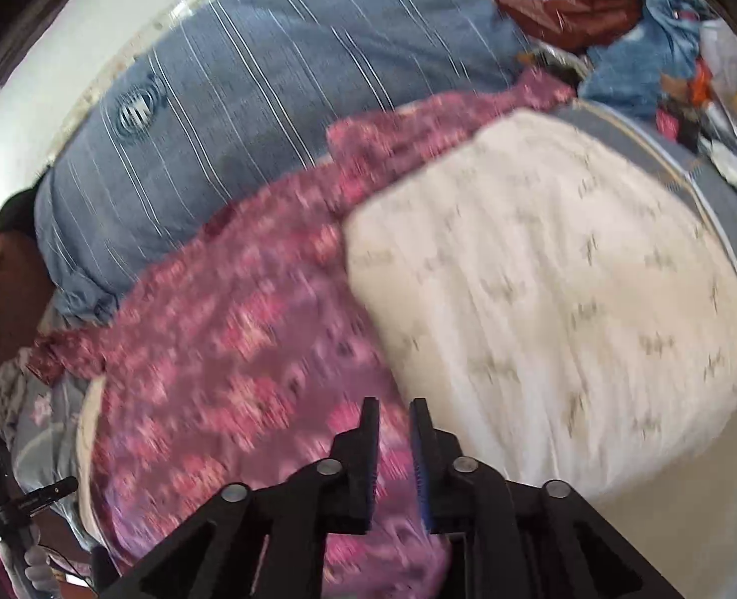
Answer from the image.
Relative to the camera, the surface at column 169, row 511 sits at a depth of 6.6 inches.
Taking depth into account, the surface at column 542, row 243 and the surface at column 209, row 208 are 21.0 inches apart.
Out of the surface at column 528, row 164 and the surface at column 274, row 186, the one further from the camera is the surface at column 274, row 186.
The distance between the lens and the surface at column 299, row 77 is 15.8 inches.
